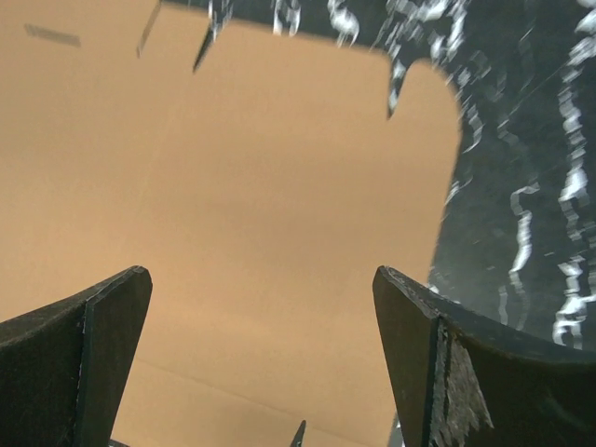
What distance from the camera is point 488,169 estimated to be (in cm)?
33.5

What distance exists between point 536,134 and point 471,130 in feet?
0.17

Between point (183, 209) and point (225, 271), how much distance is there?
0.208ft

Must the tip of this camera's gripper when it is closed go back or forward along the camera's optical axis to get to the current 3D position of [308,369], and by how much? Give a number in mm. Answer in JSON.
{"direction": "forward", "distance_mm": 150}

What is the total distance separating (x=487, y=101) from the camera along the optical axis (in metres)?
0.35

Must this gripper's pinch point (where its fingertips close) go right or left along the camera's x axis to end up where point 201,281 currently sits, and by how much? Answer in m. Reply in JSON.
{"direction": "left", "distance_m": 0.062}

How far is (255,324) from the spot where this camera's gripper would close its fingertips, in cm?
17.1

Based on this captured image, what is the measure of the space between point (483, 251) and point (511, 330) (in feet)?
0.82

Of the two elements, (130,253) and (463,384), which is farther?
(130,253)

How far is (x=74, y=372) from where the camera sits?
92 mm

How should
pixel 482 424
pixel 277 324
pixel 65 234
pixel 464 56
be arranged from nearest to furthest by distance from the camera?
1. pixel 482 424
2. pixel 277 324
3. pixel 65 234
4. pixel 464 56

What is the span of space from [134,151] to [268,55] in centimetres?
14.8

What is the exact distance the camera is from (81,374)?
9.5 cm

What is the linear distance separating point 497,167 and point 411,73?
0.11m

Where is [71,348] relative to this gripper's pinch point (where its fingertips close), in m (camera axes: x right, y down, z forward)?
(-0.038, 0.010, -0.058)

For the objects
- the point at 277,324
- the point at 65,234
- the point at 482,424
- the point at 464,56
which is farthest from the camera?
the point at 464,56

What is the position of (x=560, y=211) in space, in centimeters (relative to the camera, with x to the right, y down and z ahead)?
(20.6, -0.9, 32.5)

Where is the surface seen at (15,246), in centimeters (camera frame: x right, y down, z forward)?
(-23.9, 1.9, 32.7)

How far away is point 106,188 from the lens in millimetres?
339

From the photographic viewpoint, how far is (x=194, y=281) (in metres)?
0.32

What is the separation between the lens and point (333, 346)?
0.992 feet

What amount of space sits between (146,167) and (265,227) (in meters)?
0.12

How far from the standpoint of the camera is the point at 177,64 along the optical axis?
368mm

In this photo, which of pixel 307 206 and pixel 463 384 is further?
pixel 307 206

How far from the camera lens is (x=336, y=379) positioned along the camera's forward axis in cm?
29.7

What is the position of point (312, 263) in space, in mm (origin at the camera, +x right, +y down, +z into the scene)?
(11, 31, 319)

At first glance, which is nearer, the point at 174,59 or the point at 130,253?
the point at 130,253
